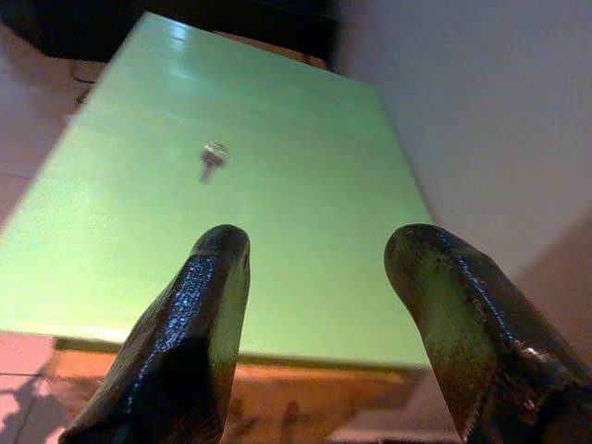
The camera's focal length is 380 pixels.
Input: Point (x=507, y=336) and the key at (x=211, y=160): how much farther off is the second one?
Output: about 357 mm
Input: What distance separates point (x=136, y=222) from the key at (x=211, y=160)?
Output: about 118 mm
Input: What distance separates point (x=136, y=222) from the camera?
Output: about 334 mm
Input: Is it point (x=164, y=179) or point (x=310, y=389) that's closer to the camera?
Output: point (x=310, y=389)
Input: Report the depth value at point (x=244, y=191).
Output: about 400 mm
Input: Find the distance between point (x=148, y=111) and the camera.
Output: about 445 mm
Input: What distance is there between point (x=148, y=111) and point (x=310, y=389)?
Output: about 355 mm
